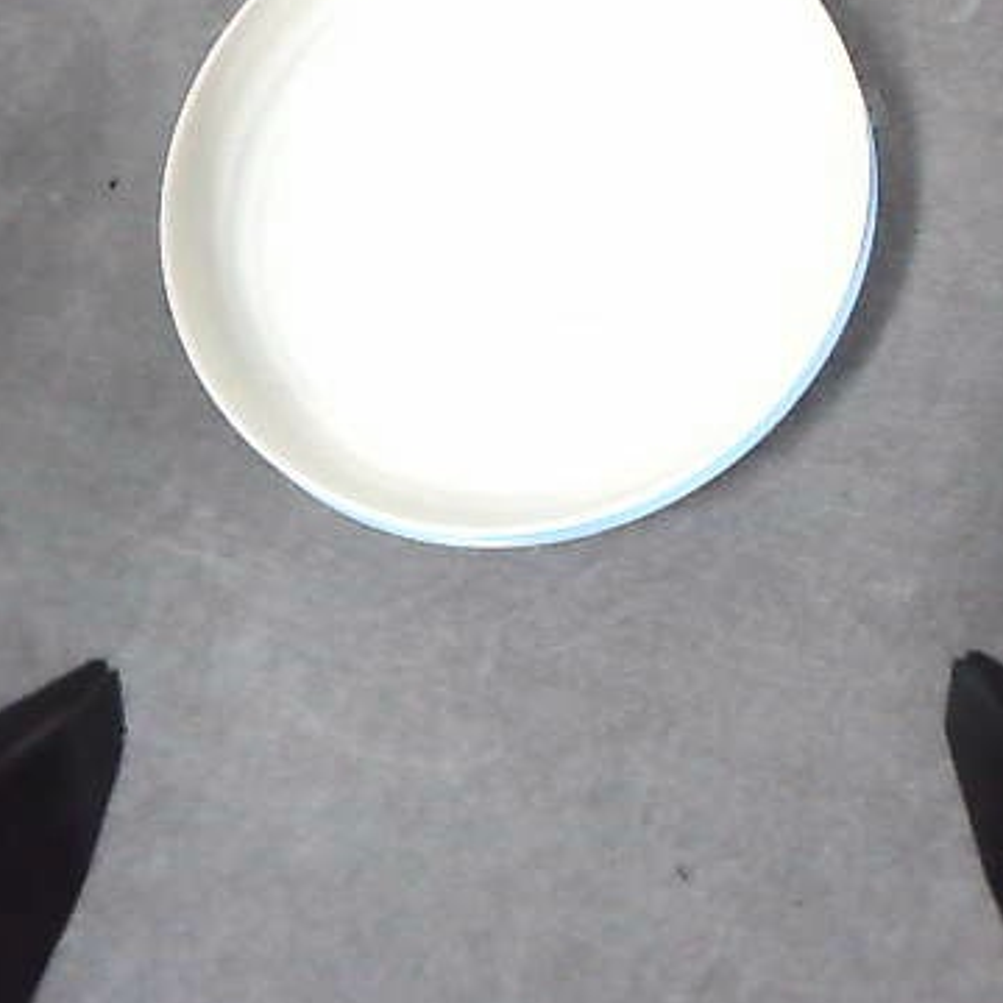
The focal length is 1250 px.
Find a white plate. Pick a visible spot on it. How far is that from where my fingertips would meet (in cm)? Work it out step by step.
Where the fingertips would meet: pixel (544, 699), depth ≈ 12.3 cm
White plate: pixel (516, 193), depth ≈ 37.9 cm
Ahead = object depth - fingertip depth = 37.9 - 12.3 = 25.6 cm
Right of the fingertips ≈ -0.6 cm
Down from the fingertips ≈ -9.1 cm
Distance = √(ahead² + right² + down²) = √(25.6² + (-0.6)² + (-9.1)²) = 27.2 cm
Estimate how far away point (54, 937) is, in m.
0.109
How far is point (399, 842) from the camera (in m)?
0.334
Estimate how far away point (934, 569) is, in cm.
32.3
